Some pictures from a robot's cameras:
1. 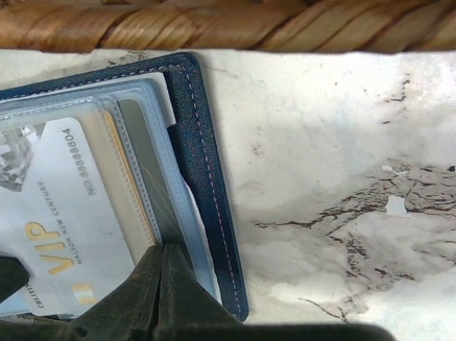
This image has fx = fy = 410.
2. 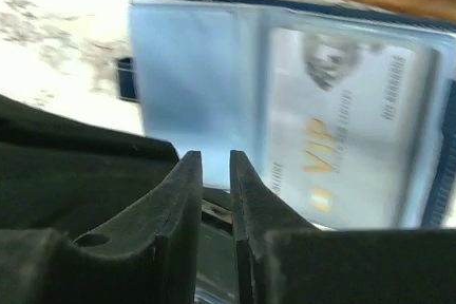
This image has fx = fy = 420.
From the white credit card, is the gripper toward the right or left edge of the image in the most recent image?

left

